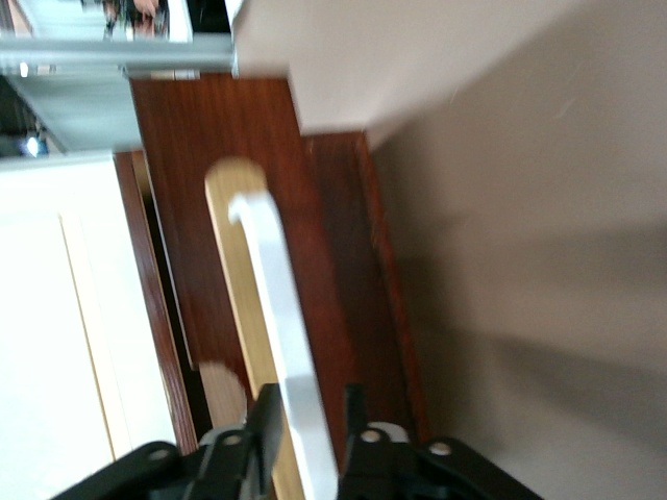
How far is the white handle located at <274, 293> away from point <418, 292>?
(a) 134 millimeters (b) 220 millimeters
(b) 220 millimeters
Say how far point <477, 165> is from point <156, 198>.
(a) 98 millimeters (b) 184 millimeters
(b) 184 millimeters
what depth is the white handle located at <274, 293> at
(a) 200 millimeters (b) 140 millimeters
(b) 140 millimeters
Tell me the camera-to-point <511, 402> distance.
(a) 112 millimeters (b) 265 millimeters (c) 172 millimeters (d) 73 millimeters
(b) 265 millimeters
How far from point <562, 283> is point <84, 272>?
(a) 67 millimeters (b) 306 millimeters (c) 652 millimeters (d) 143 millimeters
(b) 306 millimeters
